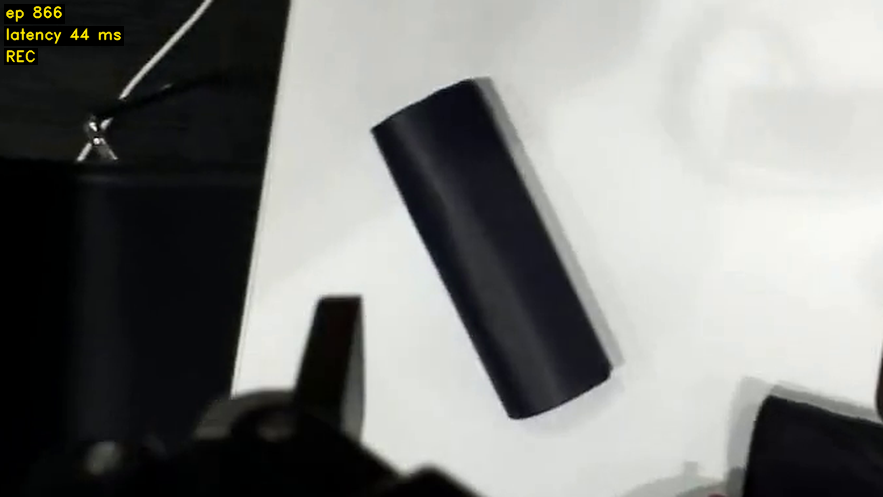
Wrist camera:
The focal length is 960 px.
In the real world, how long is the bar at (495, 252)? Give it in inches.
approximately 6.6 inches
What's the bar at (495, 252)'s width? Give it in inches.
approximately 2.5 inches
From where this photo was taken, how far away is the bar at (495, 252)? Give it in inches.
approximately 18.8 inches
